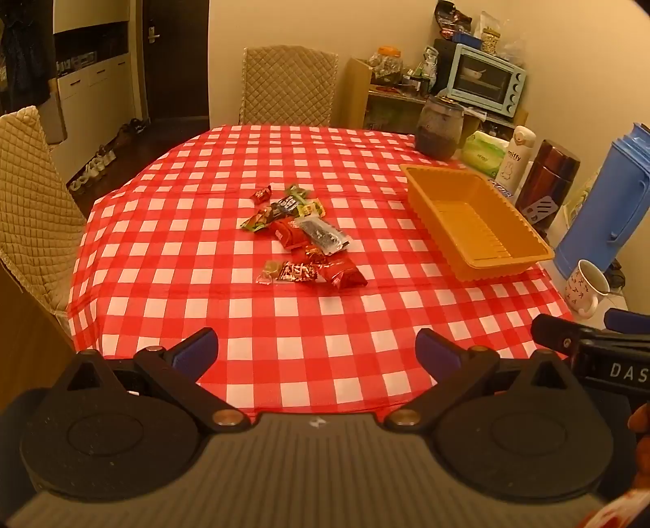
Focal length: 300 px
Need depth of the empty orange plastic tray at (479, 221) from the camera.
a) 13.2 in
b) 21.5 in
b
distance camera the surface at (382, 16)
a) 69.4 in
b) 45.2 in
b
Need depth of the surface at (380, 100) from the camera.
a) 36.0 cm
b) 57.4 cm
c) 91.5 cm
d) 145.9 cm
d
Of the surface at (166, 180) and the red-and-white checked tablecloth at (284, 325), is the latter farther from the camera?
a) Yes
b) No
b
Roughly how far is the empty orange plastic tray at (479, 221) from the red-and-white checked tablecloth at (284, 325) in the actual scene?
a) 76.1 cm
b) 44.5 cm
b
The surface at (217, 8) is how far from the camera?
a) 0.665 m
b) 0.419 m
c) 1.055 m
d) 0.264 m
c
